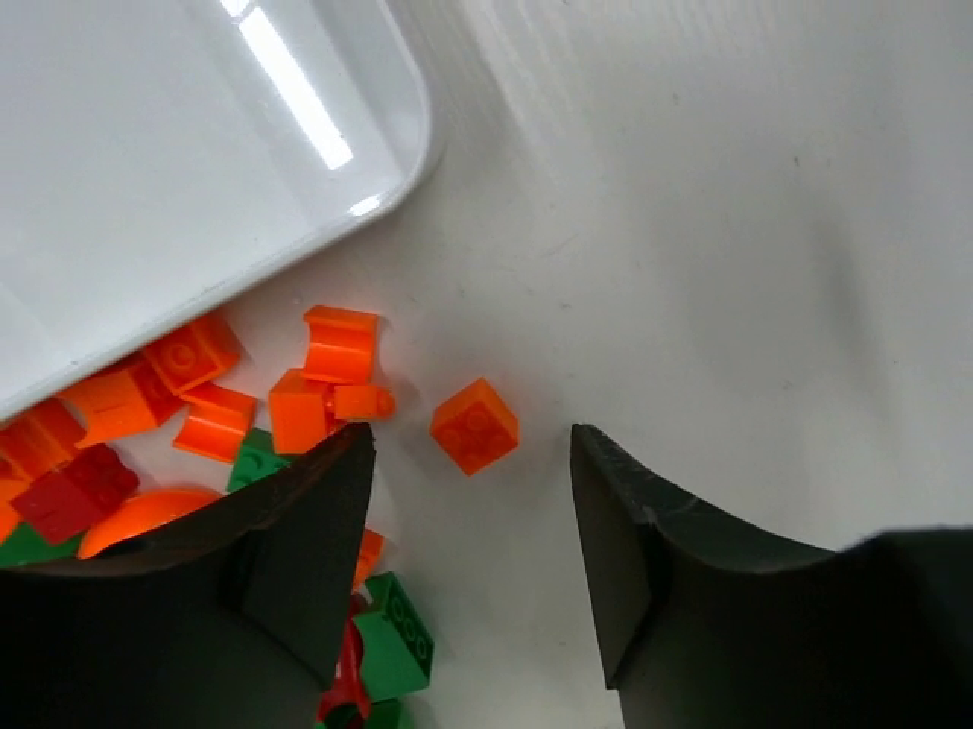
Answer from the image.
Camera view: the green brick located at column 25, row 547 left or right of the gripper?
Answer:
left
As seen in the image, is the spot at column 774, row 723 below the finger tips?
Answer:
yes
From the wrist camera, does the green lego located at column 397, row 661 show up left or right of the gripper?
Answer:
left
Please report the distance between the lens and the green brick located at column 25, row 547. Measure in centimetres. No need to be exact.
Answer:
16
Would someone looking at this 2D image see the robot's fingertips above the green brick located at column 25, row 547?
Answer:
yes
